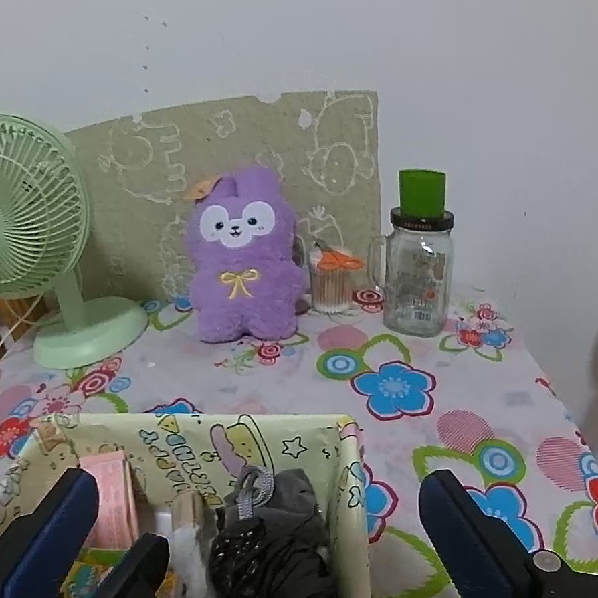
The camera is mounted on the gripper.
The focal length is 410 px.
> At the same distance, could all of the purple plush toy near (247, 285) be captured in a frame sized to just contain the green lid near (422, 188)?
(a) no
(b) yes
a
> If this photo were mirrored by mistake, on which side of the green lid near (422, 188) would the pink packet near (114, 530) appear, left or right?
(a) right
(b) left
a
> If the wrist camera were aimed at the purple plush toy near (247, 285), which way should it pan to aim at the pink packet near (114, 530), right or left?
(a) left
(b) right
a
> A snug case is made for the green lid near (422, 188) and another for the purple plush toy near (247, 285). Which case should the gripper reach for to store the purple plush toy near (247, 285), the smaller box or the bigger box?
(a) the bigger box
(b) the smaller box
a
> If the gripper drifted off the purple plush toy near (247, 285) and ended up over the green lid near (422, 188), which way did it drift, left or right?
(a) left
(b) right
b
